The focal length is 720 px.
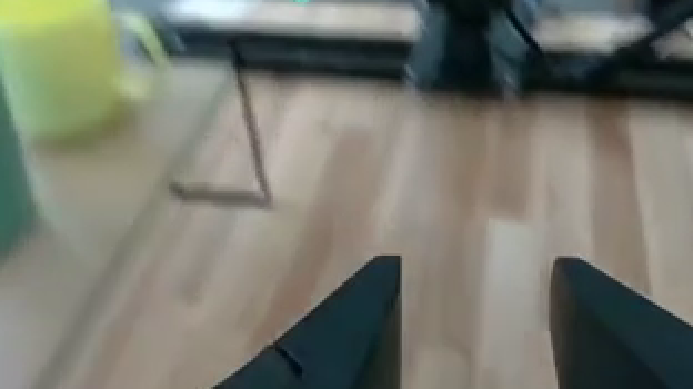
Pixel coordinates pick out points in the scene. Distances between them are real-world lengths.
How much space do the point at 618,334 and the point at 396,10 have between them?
886mm

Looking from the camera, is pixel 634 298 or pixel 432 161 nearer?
pixel 634 298

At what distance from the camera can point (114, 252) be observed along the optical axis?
0.425 m

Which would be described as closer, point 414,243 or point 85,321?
point 85,321

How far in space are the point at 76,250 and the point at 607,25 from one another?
2.239 feet

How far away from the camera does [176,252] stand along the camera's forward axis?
2.071 ft

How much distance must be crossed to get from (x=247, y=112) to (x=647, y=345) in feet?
2.385

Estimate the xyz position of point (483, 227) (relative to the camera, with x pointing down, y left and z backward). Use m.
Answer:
(0.029, -0.121, -0.627)

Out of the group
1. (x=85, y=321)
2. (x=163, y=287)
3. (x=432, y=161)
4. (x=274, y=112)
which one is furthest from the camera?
(x=274, y=112)

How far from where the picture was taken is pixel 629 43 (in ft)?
2.427

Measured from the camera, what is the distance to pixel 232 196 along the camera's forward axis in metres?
0.683

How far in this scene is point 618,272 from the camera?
1.884ft

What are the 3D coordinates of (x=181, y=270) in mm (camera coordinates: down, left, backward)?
(62, 135, -615)

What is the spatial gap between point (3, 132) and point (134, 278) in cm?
24.0

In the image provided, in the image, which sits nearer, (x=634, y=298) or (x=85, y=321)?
(x=634, y=298)

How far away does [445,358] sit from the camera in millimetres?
526

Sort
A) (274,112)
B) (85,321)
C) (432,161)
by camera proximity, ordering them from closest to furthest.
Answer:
1. (85,321)
2. (432,161)
3. (274,112)

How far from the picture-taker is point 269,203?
2.201ft

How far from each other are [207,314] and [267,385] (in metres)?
0.523

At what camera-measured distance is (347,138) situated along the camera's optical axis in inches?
29.07

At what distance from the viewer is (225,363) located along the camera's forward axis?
21.25 inches

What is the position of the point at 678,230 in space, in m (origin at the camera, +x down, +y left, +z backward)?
(0.032, -0.292, -0.606)

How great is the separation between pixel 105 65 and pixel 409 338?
0.943ft
